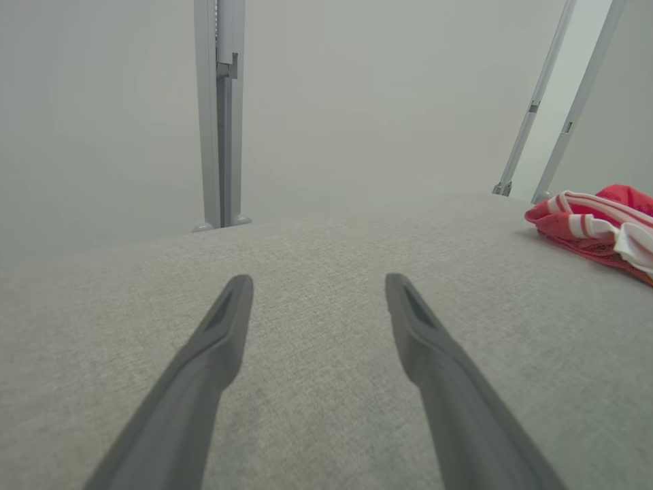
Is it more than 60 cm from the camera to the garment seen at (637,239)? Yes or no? no
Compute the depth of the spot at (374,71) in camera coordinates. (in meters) 0.642 m
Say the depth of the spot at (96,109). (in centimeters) 41.0 cm
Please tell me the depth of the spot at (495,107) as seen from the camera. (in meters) 0.911 m
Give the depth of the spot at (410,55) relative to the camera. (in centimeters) 67.3 cm
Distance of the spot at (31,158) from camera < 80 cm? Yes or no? yes
